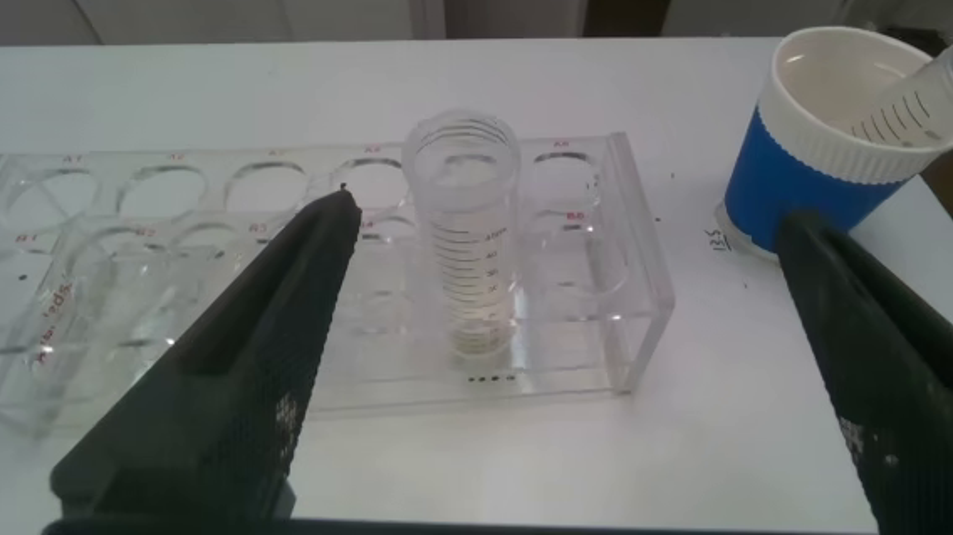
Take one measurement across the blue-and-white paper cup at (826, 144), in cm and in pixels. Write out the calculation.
Physical size: about 7.1 cm
Endpoints: (768, 72), (875, 206)
Apparent size = sqrt((875 - 768)^2 + (206 - 72)^2) = 171 px
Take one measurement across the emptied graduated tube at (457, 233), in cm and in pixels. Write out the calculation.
Physical size: about 2.6 cm
Endpoints: (421, 233), (514, 233)
Apparent size = 514 - 421 = 93 px
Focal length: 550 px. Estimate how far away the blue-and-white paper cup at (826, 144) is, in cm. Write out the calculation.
Depth = focal length * physical size / apparent size = 550 * 7.1 / 171 = 22.8 cm
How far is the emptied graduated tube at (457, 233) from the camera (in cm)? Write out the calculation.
Depth = focal length * physical size / apparent size = 550 * 2.6 / 93 = 15.4 cm
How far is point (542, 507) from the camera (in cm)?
19.9
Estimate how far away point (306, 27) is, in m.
1.06
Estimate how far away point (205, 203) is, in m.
0.19
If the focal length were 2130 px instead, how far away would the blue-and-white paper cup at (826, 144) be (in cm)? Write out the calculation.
Depth = focal length * physical size / apparent size = 2130 * 7.1 / 171 = 88.4 cm
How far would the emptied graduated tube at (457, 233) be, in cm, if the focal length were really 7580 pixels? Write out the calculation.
Depth = focal length * physical size / apparent size = 7580 * 2.6 / 93 = 211.9 cm
